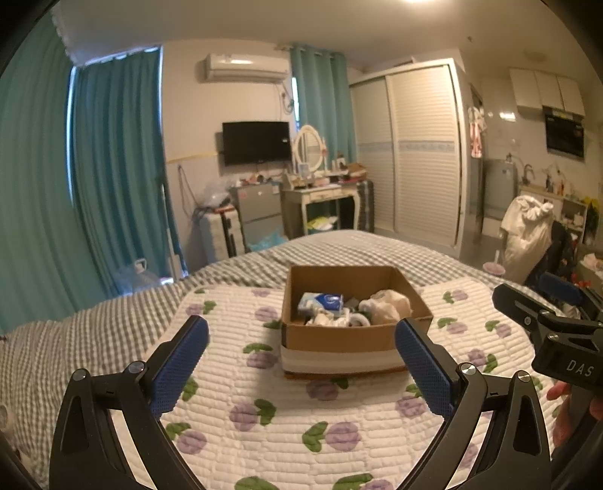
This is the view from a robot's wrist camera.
1. Is the distance from the camera to the blue-and-white tissue pack at [322, 302] greater than the distance to the open cardboard box at [339, 337]? True or false?
True
2. Quick one: depth of the surface at [236, 271]?
2.0 feet
3. Quick one: depth of the surface at [351, 152]?
9.1 feet
